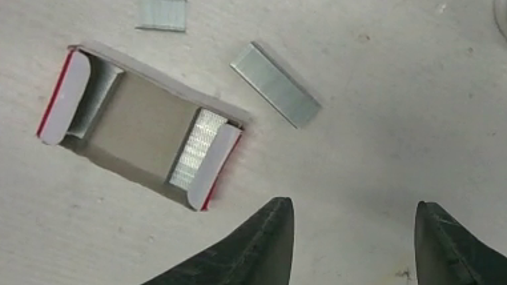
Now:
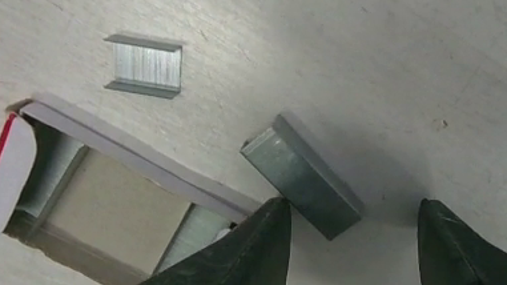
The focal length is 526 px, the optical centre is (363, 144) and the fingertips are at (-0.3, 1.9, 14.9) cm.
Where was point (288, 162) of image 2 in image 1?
[263, 69]
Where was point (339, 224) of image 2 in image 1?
[306, 114]
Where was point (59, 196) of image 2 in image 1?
[100, 117]
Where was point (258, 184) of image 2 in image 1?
[244, 91]
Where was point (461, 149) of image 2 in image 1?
[380, 54]
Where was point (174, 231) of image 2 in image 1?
[183, 138]
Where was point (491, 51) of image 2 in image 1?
out of view
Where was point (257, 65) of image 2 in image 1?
[237, 9]
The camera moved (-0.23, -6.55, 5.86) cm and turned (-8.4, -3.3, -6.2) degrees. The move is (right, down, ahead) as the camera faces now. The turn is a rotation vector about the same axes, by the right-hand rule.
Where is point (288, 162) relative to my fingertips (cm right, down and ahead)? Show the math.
Same point in image 1: (263, 69)
Lens distortion: small
Corrected for the turn = (263, 69) rotated by (8.4, 3.3, 6.2) degrees = (304, -20)
Shift in y = -20 - 162 = -182 px
Pixels from centre = -20 - 144 = -164 px
Depth = (focal length · move down - pixels from centre · move ahead) / shift = (526 · (-6.55) - (-164) · 5.86) / (-182) = (-3445.3 - (-961.04)) / (-182) = -2484.26 / (-182) = 13.6 cm
Right of the camera = (x - centre x) · depth / focal length = (288 - 363) · 13.6 / 526 = -1.9 cm
Down from the camera = (y - centre y) · depth / focal length = (162 - 144) · 13.6 / 526 = 0.5 cm
From the fingertips = (right, down, depth) - fingertips = (-1.9, 0.5, 13.6) - (-0.3, 1.9, 14.9) = (-1.6, -1.4, -1.3) cm
If I closed now, would that point be between the fingertips? no
